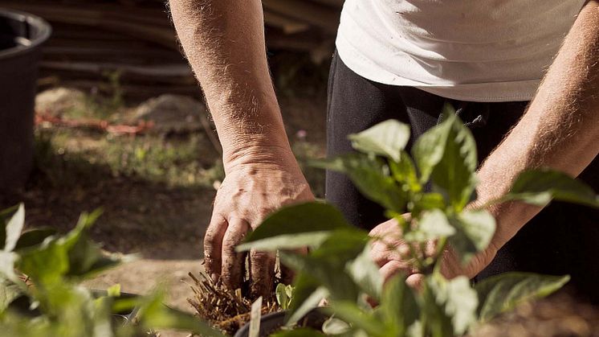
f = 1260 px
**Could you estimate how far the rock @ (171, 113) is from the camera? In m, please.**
~4.6 m

